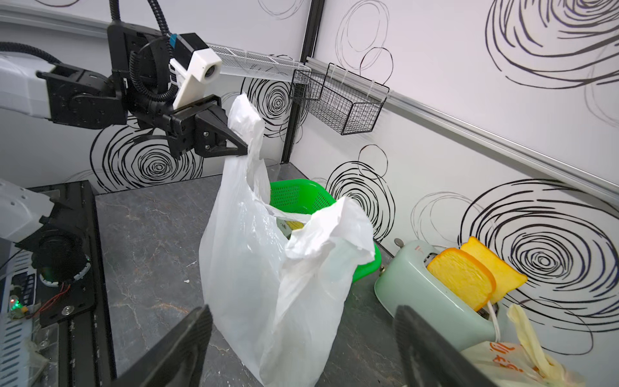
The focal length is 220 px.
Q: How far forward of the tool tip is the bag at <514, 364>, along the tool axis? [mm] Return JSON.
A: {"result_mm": 122}
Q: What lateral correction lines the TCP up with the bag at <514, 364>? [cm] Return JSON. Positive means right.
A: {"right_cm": 31.5}
